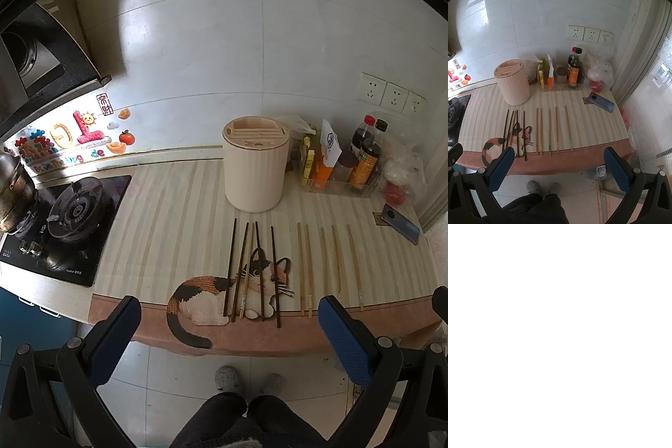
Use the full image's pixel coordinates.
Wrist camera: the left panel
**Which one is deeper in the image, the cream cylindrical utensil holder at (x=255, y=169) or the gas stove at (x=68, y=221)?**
The gas stove

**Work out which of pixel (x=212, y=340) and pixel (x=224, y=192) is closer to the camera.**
Pixel (x=212, y=340)

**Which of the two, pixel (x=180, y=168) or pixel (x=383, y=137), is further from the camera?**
Pixel (x=180, y=168)

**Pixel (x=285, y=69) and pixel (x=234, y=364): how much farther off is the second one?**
534 mm

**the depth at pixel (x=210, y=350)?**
380 mm

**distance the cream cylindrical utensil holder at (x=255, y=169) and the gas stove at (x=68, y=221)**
572 mm

